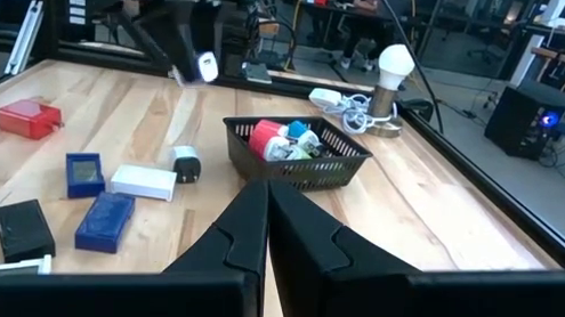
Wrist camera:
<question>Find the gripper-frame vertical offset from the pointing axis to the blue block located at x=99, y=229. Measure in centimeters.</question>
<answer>12.2 cm down</answer>
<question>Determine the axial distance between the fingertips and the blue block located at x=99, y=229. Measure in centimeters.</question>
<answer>16.4 cm</answer>
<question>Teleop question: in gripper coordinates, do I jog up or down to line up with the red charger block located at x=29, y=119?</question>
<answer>down</answer>
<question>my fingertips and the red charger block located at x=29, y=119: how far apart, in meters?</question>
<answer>0.421 m</answer>
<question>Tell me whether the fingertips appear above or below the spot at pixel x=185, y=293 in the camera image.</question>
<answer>above</answer>
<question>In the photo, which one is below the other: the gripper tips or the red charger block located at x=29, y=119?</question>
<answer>the gripper tips</answer>
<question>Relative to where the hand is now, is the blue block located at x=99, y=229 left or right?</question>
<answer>left</answer>
